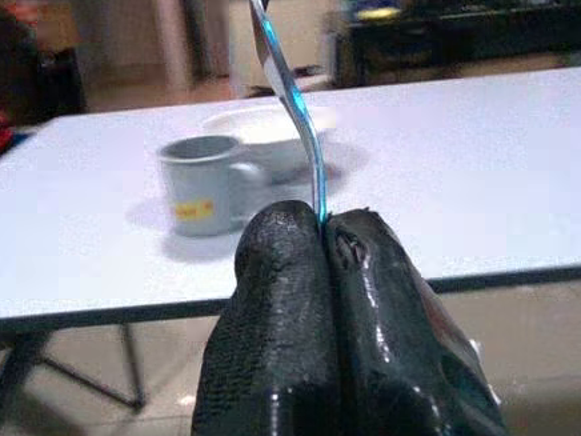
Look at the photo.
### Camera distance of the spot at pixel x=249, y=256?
It's about 7.9 cm away.

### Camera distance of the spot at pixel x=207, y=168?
It's about 44.1 cm away.

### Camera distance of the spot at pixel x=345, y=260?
It's about 7.5 cm away.

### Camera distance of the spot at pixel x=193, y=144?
It's about 50.2 cm away.

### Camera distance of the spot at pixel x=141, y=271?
It's about 44.9 cm away.

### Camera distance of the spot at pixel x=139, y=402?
It's about 122.3 cm away.

